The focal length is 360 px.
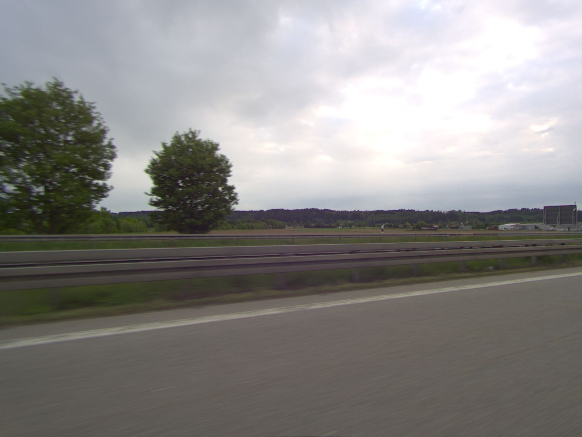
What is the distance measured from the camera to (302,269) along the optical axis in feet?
24.8

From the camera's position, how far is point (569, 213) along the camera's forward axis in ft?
151

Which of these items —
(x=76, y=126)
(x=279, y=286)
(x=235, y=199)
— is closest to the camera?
(x=279, y=286)

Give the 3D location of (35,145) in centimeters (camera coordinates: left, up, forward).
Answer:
(1586, 434, 2334)

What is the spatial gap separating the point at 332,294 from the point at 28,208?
73.8 feet

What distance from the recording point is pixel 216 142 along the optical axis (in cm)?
2792

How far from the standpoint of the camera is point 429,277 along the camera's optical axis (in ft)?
28.9

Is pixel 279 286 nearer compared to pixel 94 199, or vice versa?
pixel 279 286

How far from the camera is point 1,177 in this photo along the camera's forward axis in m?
22.7

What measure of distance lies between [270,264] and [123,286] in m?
2.69

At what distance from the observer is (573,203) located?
45705 mm

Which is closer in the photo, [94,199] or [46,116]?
[46,116]

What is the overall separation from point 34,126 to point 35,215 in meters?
5.50

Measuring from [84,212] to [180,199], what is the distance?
6.08 metres

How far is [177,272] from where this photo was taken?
642 centimetres

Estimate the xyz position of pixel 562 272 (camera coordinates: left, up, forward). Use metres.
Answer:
(-8.11, -1.57, 10.22)

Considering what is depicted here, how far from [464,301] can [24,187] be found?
2880 centimetres

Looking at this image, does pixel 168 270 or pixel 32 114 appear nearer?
pixel 168 270

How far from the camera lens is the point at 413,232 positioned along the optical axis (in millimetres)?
30277

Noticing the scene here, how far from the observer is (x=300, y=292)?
7.07 metres

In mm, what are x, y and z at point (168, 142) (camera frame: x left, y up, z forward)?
(9220, 5502, 27733)

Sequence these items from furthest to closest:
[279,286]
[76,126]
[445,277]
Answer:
[76,126], [445,277], [279,286]

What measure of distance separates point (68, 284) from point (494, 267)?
11.6m
